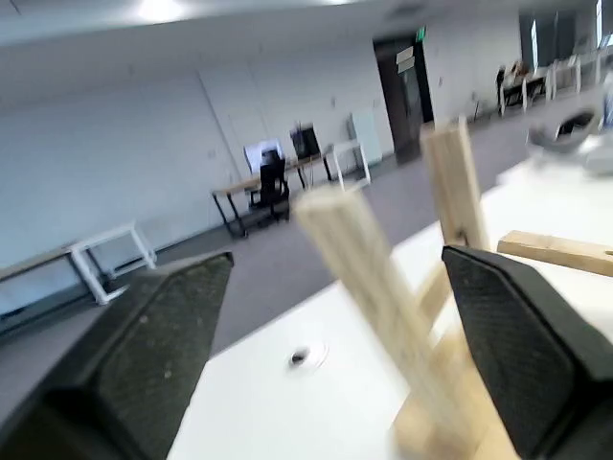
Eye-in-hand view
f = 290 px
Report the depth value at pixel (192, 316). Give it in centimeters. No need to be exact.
I'd say 8 cm.
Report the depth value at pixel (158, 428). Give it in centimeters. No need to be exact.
I'd say 6 cm.
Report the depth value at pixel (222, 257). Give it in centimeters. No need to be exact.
I'd say 9 cm.
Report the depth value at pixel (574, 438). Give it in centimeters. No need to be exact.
I'd say 5 cm.
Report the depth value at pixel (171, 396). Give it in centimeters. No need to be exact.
I'd say 7 cm.
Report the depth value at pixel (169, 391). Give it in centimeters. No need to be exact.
I'd say 6 cm.
